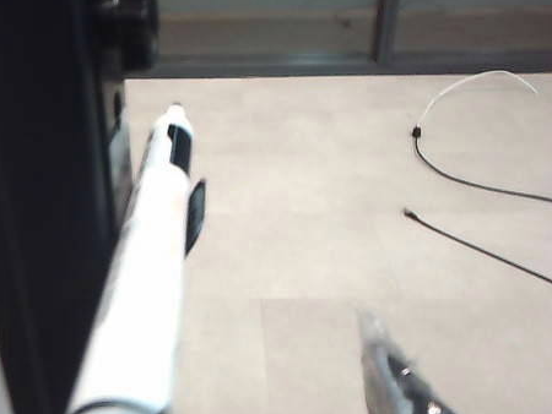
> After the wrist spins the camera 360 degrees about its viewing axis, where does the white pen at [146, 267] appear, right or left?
left
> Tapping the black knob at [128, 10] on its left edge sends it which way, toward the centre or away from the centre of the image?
toward the centre
